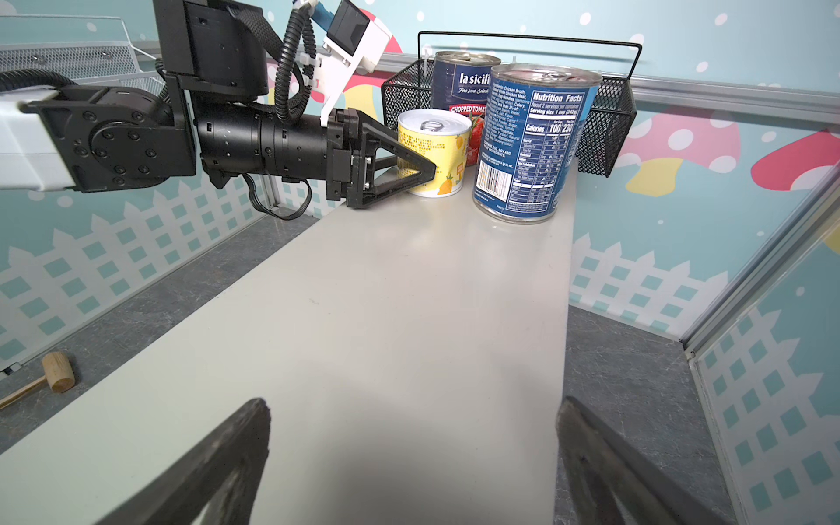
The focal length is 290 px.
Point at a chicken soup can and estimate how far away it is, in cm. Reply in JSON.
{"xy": [540, 99], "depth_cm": 21.5}
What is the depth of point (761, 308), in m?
0.515
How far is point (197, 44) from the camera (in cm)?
19.7
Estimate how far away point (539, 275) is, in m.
0.221
